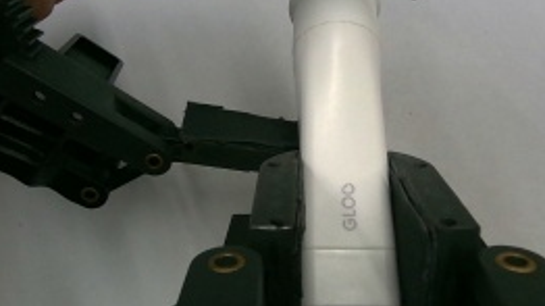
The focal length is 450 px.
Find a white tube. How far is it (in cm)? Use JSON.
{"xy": [350, 282], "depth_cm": 7.9}
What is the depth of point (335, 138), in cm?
8.6
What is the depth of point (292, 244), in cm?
6.9
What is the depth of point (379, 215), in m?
0.082
